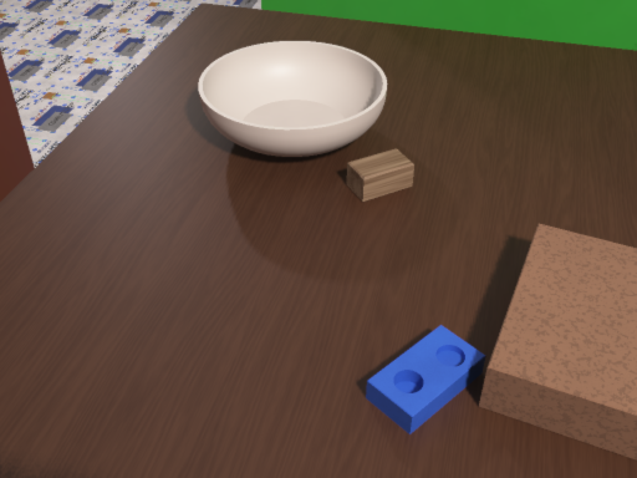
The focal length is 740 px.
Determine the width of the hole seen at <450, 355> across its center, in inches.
0.7 inches
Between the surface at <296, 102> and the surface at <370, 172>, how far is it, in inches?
6.1 inches
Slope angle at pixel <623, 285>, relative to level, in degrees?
0°
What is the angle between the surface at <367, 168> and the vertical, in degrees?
89°
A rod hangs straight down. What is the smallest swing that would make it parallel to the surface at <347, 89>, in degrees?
45°
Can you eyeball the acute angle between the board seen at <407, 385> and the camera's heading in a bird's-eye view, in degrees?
47°
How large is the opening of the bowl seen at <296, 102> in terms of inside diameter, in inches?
6.1 inches
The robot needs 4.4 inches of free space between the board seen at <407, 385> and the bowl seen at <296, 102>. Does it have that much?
yes
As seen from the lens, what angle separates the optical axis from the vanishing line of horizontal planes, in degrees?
39°
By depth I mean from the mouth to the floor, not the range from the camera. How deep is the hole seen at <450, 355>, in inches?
0.2 inches
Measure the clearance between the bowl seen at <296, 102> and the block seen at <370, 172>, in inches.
0.8 inches
